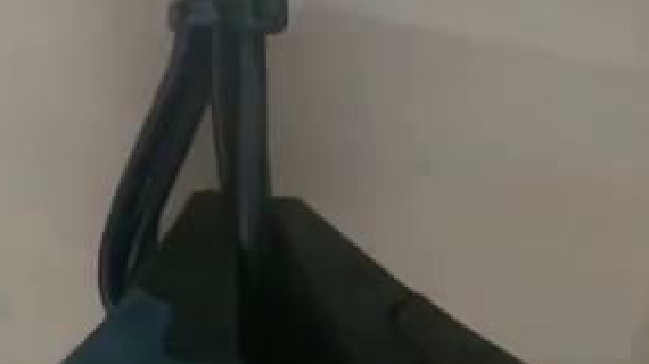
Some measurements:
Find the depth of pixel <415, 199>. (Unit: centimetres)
12 centimetres.
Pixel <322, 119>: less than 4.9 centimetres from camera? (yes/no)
No.
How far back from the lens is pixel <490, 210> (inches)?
5 inches.
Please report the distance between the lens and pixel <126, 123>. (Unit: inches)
4 inches.
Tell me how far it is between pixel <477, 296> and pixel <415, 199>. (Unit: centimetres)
2 centimetres.
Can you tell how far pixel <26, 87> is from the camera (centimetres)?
11 centimetres.
